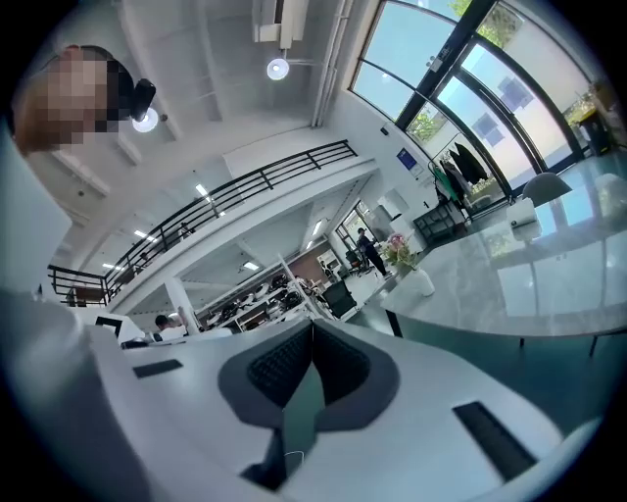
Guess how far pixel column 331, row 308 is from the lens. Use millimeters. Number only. 2759
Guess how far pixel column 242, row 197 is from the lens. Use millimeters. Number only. 3132
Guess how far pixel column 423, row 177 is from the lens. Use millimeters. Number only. 2708
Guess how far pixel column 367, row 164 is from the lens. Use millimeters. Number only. 3611
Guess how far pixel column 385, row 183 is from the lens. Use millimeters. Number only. 3732
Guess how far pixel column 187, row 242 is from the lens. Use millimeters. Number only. 2369
